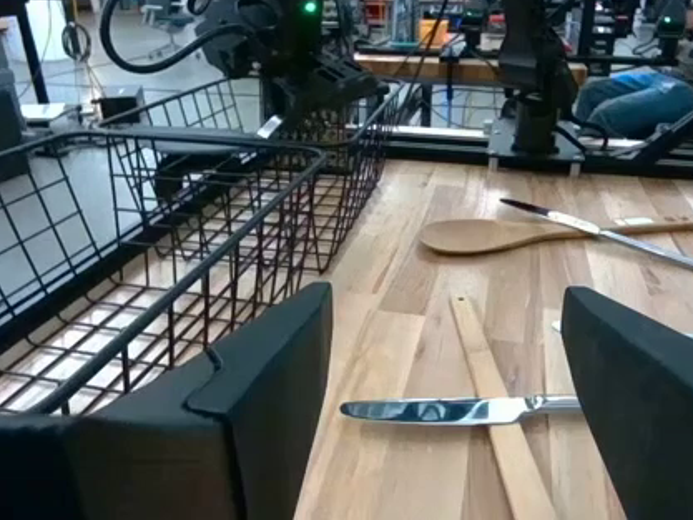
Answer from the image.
Operator: which way to nudge the arm for the knife located at (456, 411), left or right
Robot: Right
Operator: fingers to the wooden handle located at (522, 480) how far
Robot: 7.9 in
Operator: How far is the knife located at (456, 411) beyond where the jaws currently end, along the gripper axis?
Robot: 6.3 in
